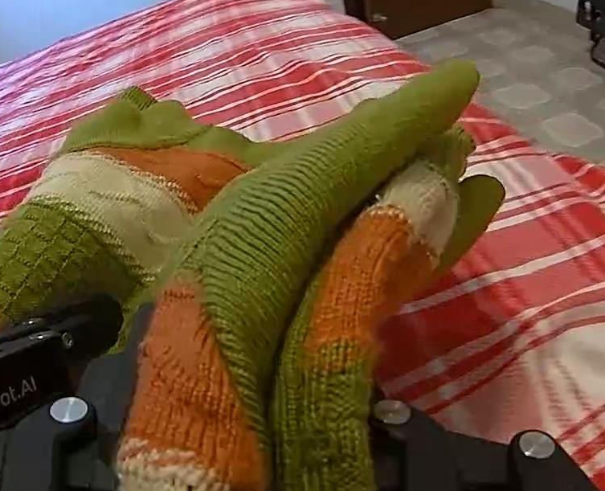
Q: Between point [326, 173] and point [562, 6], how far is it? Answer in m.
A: It comes to 2.472 metres.
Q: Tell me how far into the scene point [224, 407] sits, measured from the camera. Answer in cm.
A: The depth is 7.7 centimetres.
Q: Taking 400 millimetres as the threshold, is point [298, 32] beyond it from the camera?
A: yep
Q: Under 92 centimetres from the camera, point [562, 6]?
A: nope
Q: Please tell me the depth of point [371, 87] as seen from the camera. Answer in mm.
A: Estimated at 454 millimetres.
